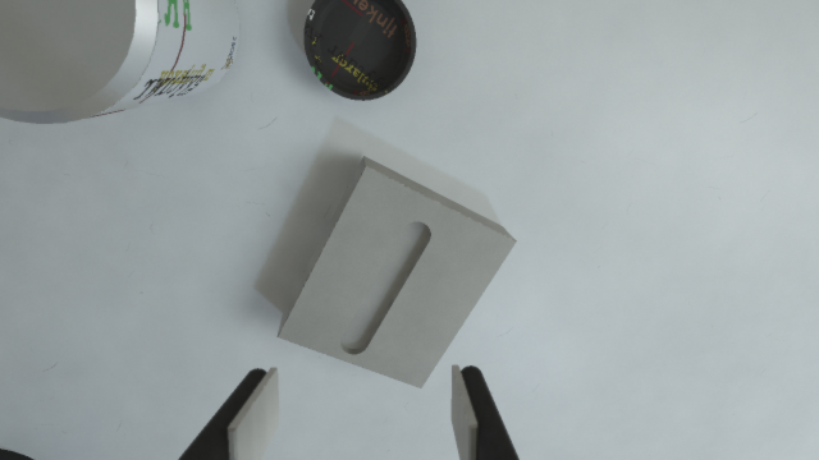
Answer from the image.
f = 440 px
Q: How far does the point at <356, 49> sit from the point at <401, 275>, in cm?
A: 12.7 cm
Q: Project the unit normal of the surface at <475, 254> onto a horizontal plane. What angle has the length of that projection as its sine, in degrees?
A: 0°
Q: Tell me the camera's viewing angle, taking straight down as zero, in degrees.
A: 22°
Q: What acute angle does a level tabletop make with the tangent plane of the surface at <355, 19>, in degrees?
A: 0°
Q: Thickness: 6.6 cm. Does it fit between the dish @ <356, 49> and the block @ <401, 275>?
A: no
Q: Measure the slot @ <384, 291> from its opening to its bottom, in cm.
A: 0.6 cm
